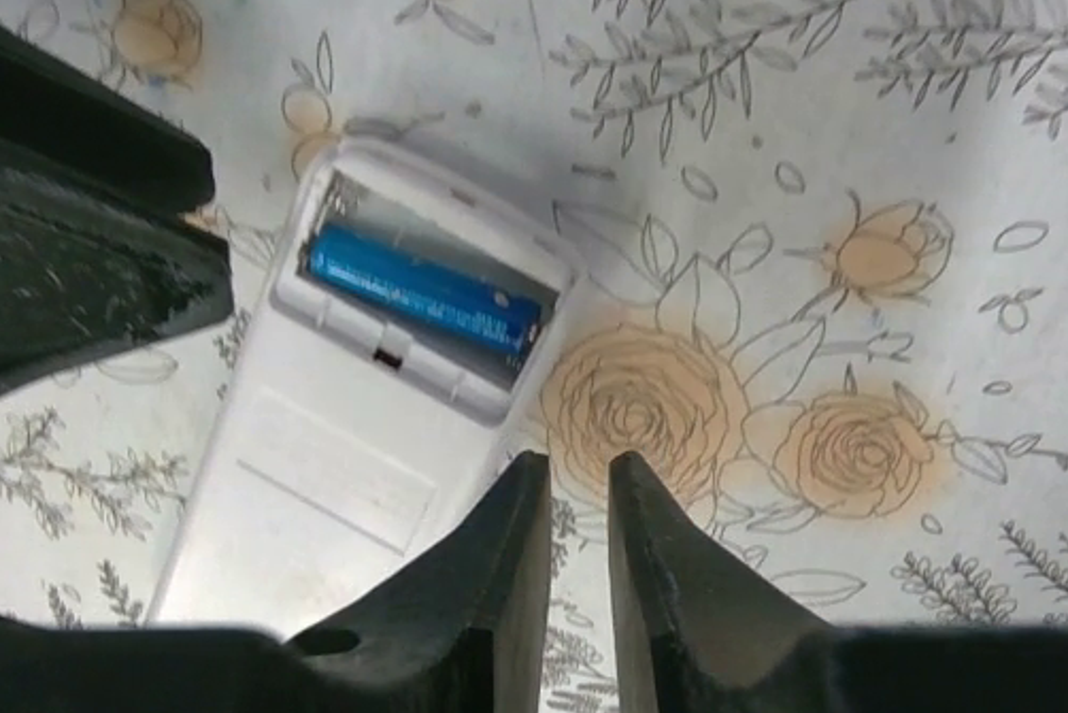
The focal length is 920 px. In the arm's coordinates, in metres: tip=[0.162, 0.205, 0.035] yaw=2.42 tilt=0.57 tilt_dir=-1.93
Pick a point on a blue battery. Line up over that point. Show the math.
Blue battery: at (377, 273)
Where the gripper would land: (616, 397)
Offset right in the image ~ -0.041 m
Offset up in the image ~ 0.027 m
Image right, in the arm's axes = (cos(yaw), sin(yaw)) = (cos(2.42), sin(2.42)) = (-0.751, 0.661)
Image up, in the arm's axes = (-sin(yaw), cos(yaw)) = (-0.661, -0.751)
Move = offset right * image right + offset up * image up = -0.041 * (-0.751, 0.661) + 0.027 * (-0.661, -0.751) = (0.013, -0.047) m
Goal = tip + move = (0.162, 0.205) + (0.013, -0.047) = (0.175, 0.158) m
Length of the move = sqrt(0.013**2 + (-0.047)**2) = 0.049 m
Lined up before the move (within 0.02 m)? 0.049 >= 0.02, so no
